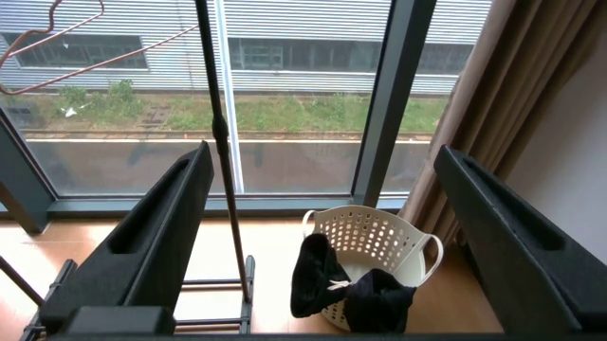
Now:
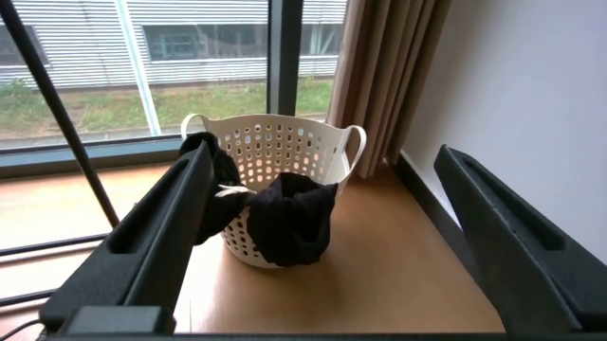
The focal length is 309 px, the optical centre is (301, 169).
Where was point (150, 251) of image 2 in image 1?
on the gripper
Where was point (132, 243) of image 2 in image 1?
on the gripper
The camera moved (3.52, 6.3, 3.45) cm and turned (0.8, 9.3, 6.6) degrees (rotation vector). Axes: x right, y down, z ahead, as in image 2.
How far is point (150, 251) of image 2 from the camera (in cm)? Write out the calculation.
Match in image 1: it moves with the camera, so can't triangulate
Estimated depth ~ 11.1 cm
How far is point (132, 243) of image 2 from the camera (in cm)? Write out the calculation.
Match in image 1: it moves with the camera, so can't triangulate
Estimated depth ~ 11.7 cm
